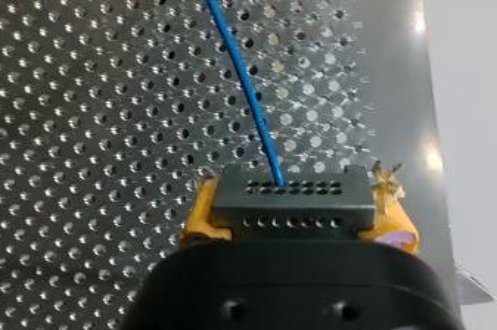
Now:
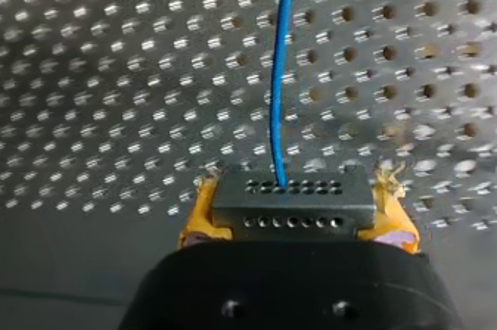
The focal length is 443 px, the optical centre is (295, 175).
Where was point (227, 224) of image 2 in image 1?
moved
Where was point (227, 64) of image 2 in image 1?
out of view
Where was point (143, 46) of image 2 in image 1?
out of view
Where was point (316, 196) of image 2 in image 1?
moved
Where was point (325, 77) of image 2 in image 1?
[57, 244]
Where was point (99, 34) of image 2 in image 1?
out of view
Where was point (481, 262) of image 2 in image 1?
out of view
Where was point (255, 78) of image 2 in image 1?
[10, 249]
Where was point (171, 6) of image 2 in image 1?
out of view
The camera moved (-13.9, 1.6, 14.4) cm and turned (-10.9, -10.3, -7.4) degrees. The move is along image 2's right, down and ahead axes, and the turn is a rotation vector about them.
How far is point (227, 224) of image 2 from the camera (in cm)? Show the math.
Same point in image 1: it moved, so can't triangulate
Depth by eye ≈ 12.1 cm
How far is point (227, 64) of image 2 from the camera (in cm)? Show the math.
Same point in image 1: out of view, so can't triangulate
Depth by eye ≈ 24.9 cm
